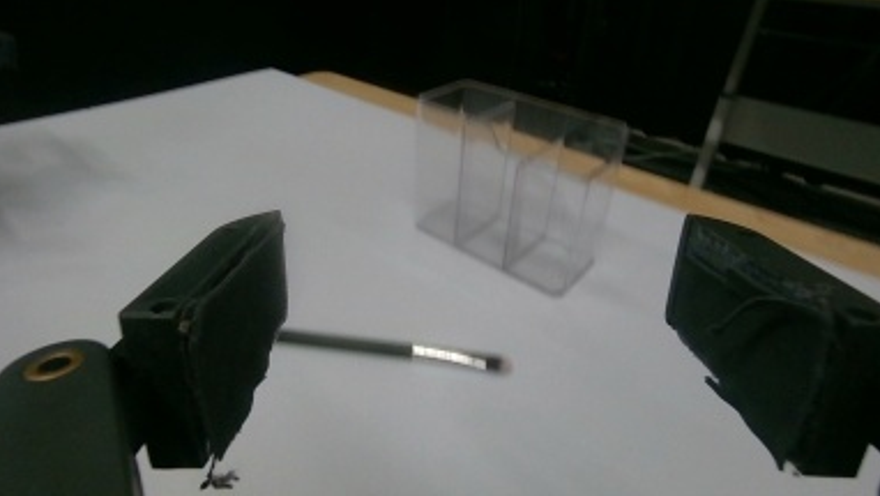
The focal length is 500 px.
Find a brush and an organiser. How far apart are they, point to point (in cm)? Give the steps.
Brush: at (395, 349), depth ≈ 27.9 cm
Organiser: at (521, 183), depth ≈ 30.1 cm
Gap across the image ≈ 12.0 cm
Depth gap = 30.1 - 27.9 = 2.2 cm
Total distance = sqrt(gap across the image^2 + depth gap^2) = sqrt(12.0^2 + 2.2^2) = 12.2 cm
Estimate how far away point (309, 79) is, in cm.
76.3
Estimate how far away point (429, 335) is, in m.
0.290
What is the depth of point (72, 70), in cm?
98.6
